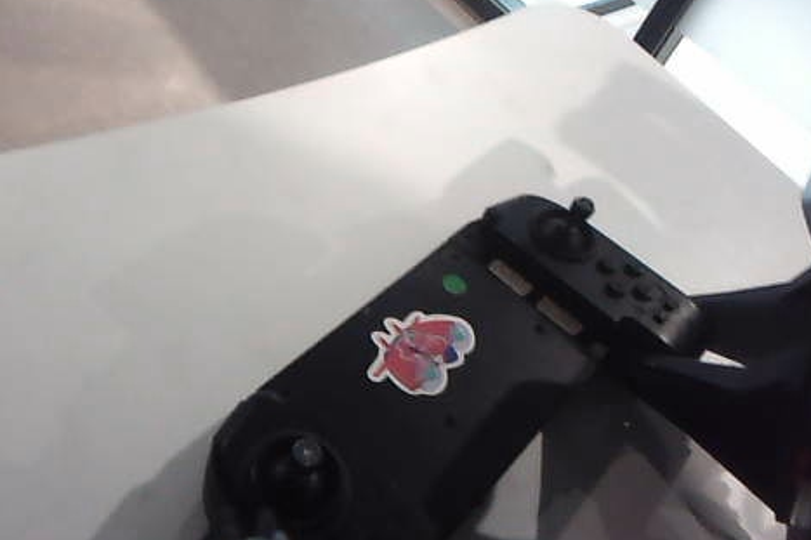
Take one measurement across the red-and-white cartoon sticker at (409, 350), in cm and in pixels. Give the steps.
Physical size ≈ 3.5 cm
Opposite edges: (377, 346), (465, 359)
Size in pixels = √((465 − 377)² + (359 − 346)²) = 89 px
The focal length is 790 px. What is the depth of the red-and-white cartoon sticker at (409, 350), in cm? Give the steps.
Depth = focal length × physical size ÷ size in pixels = 790 × 3.5 ÷ 89 = 31.1 cm
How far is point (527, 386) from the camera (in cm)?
30.3
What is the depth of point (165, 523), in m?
0.267
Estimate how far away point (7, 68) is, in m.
1.388
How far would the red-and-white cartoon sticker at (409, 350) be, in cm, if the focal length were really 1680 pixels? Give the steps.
Depth = focal length × physical size ÷ size in pixels = 1680 × 3.5 ÷ 89 = 66.1 cm
